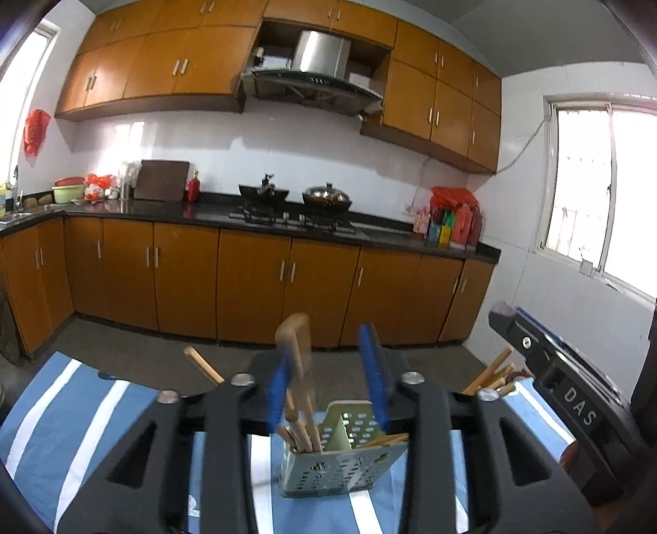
In the depth comparison of the spot at (364, 150) and the spot at (269, 197), the closer one is the spot at (269, 197).
In this image, the depth of the spot at (399, 281) is roughly 1.54 m.
Taking depth into account, the spot at (410, 380) and the spot at (364, 150) are 1.97 m apart.
The distance between the lens and the spot at (421, 355) is 1.73 m.
Looking through the camera, the spot at (282, 124) is about 1.60 m away.
From the viewpoint of this photo, the spot at (410, 380) is 0.08 m away.
The estimated distance from the spot at (187, 456) to the spot at (282, 124) is 1.91 m.
